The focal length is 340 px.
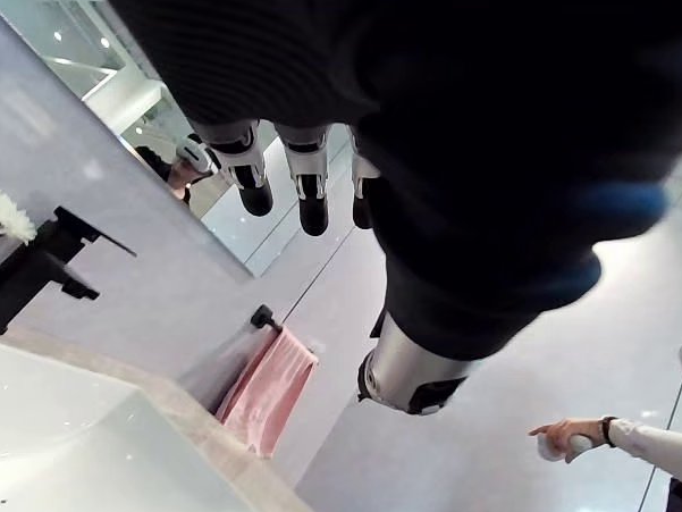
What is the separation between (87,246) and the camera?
20.57 inches

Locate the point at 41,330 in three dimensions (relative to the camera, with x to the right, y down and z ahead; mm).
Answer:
(-437, 110, 501)

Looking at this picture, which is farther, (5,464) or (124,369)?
(124,369)

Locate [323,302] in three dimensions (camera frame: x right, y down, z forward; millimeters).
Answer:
(-55, 157, 1094)

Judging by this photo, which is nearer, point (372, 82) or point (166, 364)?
point (372, 82)

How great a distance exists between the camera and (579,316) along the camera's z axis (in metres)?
1.52

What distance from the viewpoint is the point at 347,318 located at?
1273 millimetres

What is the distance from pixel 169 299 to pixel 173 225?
0.482 ft

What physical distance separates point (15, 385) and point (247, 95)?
519 mm

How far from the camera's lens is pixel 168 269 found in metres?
0.64

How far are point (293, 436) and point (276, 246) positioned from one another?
0.77 metres

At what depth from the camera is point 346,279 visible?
116.9 centimetres

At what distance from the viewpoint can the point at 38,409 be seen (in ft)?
1.36

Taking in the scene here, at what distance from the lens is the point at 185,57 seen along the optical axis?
0.193 ft

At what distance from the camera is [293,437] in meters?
1.21

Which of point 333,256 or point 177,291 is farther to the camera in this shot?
point 333,256

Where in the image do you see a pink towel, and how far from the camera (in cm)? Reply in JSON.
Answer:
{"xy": [263, 387], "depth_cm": 94.0}

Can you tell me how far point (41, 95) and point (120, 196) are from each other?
0.15 metres
